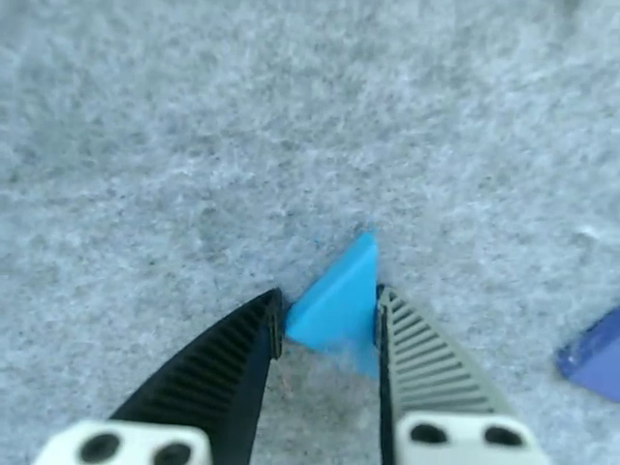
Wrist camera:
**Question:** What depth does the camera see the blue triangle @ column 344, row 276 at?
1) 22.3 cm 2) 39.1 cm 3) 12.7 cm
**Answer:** 3

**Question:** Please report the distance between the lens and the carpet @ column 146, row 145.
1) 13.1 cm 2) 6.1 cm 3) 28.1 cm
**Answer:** 1

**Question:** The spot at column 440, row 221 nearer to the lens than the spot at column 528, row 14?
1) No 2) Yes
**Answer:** 1

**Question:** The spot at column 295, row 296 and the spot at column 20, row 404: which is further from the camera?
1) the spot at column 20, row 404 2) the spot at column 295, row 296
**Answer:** 1

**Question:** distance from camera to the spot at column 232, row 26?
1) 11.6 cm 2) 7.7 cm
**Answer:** 1

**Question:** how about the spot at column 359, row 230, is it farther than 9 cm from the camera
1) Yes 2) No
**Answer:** 1

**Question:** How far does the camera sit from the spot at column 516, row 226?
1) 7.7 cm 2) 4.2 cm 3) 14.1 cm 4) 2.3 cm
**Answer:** 3

